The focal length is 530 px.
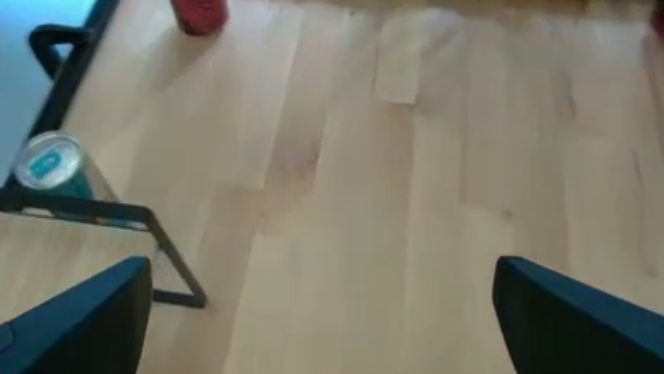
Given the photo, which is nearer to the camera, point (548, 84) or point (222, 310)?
point (222, 310)

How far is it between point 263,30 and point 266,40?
1.7 centimetres

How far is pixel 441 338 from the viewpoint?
453mm

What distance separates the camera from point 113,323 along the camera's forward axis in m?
0.083

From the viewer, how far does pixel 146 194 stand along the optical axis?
1.702 ft

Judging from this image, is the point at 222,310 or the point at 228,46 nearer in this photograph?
the point at 222,310

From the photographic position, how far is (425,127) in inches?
22.15

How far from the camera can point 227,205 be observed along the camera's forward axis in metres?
0.514

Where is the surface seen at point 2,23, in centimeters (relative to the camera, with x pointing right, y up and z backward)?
(-123.6, 61.4, -184.5)

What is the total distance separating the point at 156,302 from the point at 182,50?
312mm

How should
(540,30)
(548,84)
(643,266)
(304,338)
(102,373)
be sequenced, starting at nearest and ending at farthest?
(102,373), (304,338), (643,266), (548,84), (540,30)

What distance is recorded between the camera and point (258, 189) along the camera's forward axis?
524 mm

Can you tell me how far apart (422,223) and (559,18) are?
0.319 m

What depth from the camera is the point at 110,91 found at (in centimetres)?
58.6

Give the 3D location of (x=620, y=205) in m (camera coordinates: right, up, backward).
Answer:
(0.262, -0.017, -0.519)

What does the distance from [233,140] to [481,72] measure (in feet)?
0.917

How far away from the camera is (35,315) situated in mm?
73

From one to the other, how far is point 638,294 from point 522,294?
0.443m

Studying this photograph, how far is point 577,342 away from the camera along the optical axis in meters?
0.085

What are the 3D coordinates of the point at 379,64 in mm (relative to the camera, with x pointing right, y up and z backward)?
(51, 137, -606)

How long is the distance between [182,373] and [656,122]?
1.693 feet

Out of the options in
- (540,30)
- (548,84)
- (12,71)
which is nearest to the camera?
(548,84)
